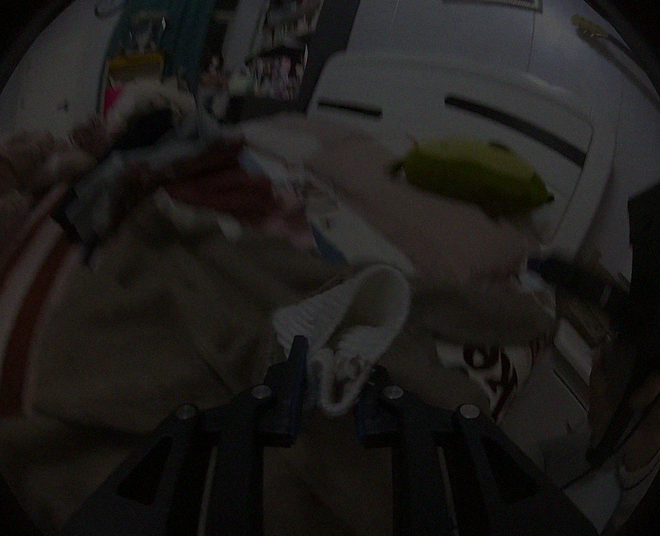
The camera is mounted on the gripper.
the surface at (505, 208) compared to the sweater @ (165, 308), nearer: the sweater @ (165, 308)
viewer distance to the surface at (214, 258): 27.3 centimetres
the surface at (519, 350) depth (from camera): 29.8 centimetres
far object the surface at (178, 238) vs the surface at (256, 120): the surface at (256, 120)
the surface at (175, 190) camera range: 28.9 centimetres
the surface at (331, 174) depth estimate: 67.4 centimetres
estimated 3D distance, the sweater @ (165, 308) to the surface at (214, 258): 8.6 centimetres
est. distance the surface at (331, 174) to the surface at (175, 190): 47.7 centimetres
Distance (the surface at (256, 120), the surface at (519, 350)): 152.6 centimetres
